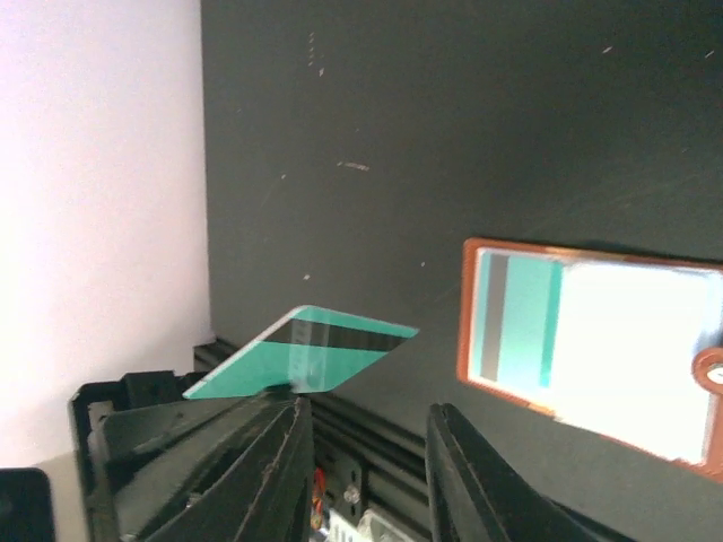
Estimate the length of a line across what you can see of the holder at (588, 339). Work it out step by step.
Actual span ≈ 14.2 cm
Opposite edges: (459, 343), (700, 369)
Apparent span = √((700 − 459)² + (369 − 343)²) = 242 px
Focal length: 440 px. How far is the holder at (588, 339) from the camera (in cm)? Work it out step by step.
Distance from the camera = focal length × actual span ÷ apparent span = 440 × 14.2 ÷ 242 = 25.8 cm
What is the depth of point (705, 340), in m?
0.21
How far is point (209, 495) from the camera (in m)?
0.06
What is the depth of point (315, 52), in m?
0.42
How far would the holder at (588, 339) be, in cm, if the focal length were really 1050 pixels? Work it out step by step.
Distance from the camera = focal length × actual span ÷ apparent span = 1050 × 14.2 ÷ 242 = 61.6 cm
